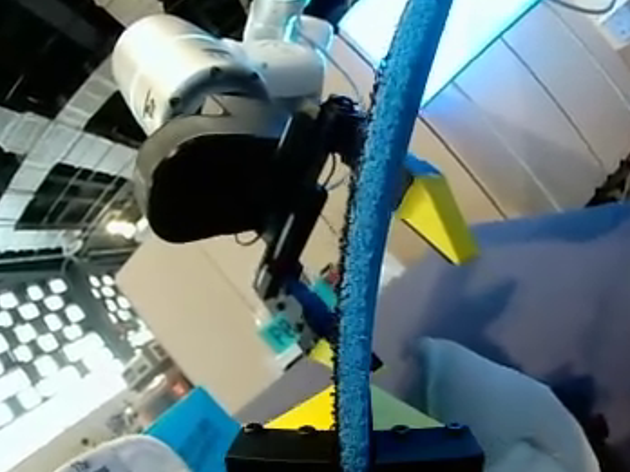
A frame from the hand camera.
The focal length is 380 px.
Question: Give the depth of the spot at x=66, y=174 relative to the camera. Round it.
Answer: 491 centimeters.

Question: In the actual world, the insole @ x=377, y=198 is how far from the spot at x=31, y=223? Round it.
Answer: 675 centimeters.

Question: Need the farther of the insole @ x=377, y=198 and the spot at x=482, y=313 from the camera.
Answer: The spot at x=482, y=313.

